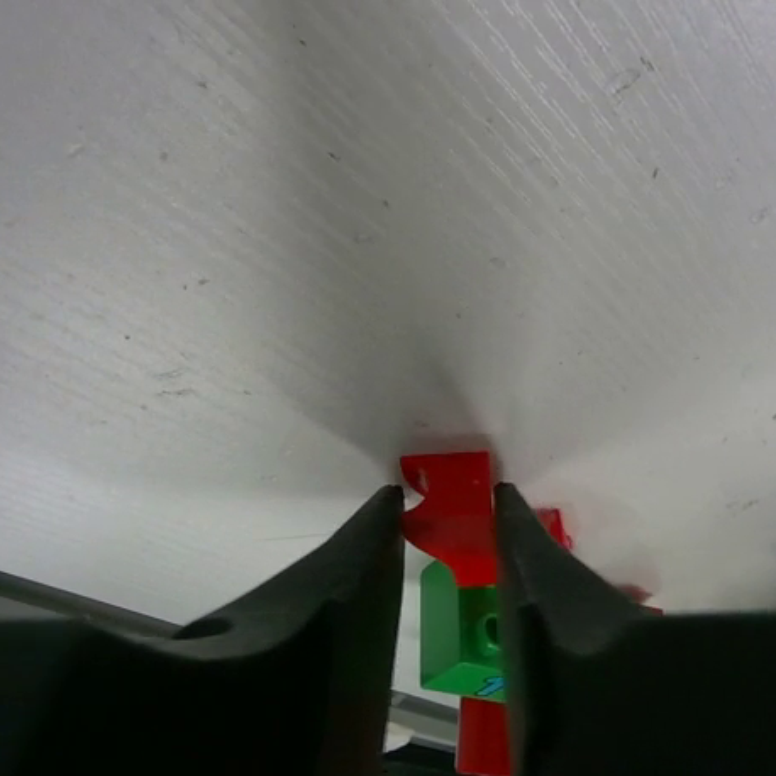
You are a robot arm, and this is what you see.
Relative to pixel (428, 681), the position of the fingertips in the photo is higher.
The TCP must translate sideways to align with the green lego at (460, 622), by 0.2 cm right.
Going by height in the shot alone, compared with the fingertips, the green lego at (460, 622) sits lower.
